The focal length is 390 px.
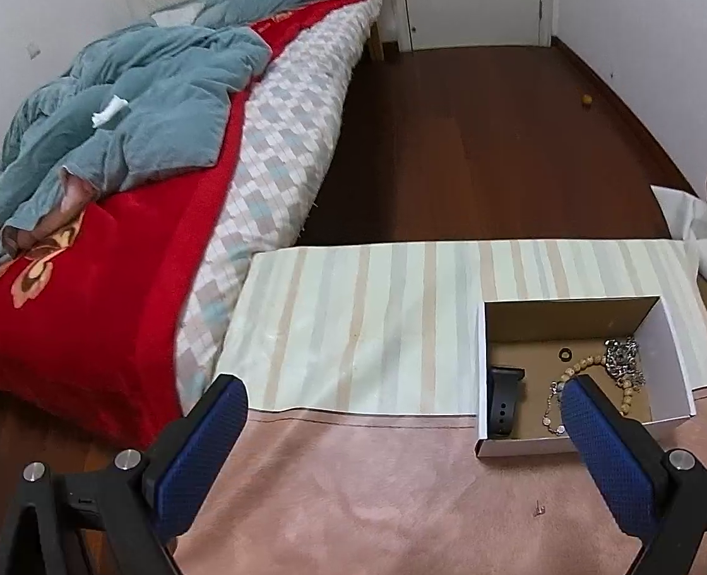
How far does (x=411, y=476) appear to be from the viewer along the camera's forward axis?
0.306 meters

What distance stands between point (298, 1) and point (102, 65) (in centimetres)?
98.3

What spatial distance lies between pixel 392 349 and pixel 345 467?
126 mm

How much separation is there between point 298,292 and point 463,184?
0.890m

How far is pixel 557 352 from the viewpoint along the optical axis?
338mm

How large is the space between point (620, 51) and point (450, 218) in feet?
3.633

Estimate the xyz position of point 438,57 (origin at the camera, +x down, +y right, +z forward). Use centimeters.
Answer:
(-128.2, 44.3, 185.0)

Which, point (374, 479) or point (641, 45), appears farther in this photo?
point (641, 45)

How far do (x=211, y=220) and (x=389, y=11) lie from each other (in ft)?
6.448

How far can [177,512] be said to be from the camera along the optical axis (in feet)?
0.230

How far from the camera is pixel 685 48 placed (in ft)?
2.217

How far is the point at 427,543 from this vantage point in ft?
0.877

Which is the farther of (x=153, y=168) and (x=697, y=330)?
(x=153, y=168)

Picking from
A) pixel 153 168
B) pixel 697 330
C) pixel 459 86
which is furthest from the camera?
pixel 459 86

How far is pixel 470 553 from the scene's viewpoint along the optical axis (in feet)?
0.831

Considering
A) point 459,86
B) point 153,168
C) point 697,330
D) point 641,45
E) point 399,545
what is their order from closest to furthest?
1. point 399,545
2. point 697,330
3. point 153,168
4. point 641,45
5. point 459,86

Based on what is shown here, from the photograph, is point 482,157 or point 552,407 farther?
point 482,157

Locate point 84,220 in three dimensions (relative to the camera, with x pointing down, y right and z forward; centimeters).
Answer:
(-11.2, -49.9, 58.0)

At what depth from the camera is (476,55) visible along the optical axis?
1.803m

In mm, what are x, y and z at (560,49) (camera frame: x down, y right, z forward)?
(-1378, 1162, 1696)

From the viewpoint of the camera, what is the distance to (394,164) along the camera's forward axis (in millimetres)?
1292

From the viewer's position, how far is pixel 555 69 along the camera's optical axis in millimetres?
1586

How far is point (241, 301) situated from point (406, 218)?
0.758 m
